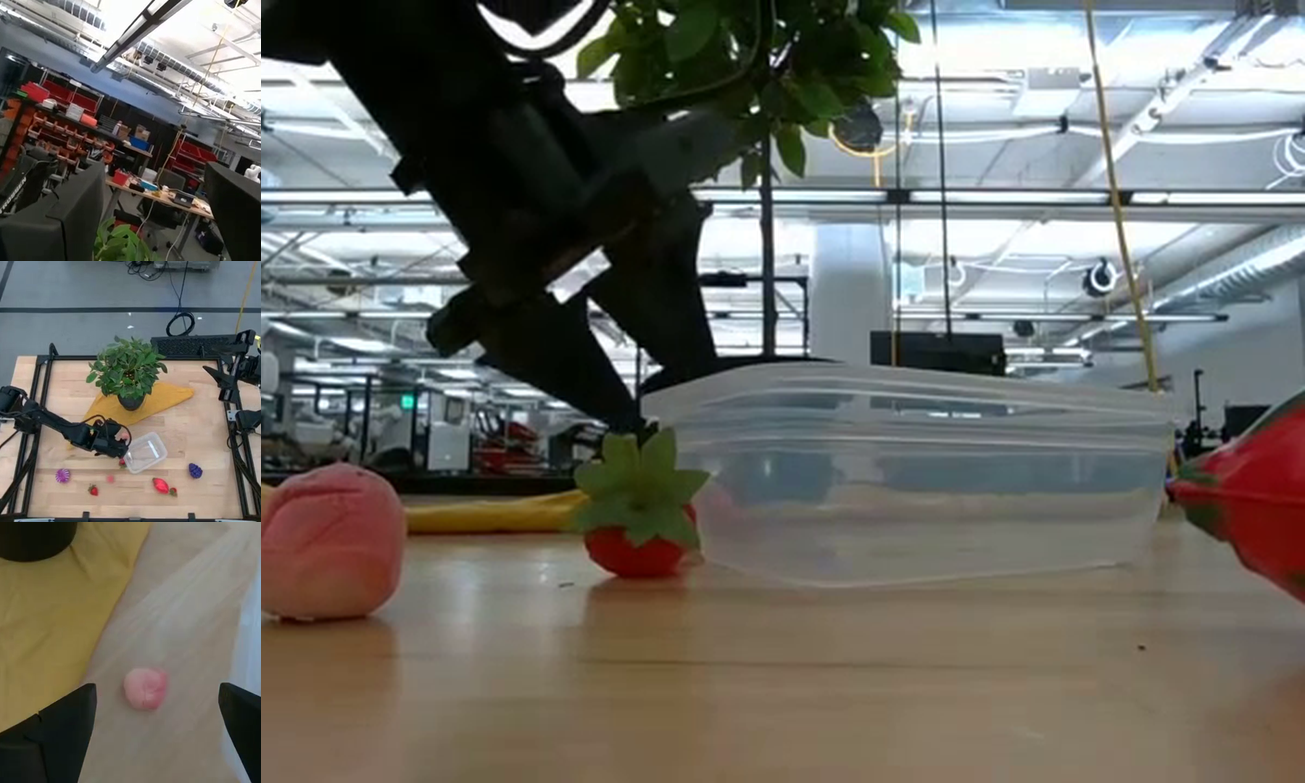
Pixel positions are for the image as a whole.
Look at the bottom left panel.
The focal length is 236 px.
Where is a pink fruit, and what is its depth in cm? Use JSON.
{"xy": [146, 688], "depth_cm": 15.3}
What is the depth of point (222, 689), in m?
0.104
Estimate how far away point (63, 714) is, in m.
0.074
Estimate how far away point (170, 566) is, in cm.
20.3
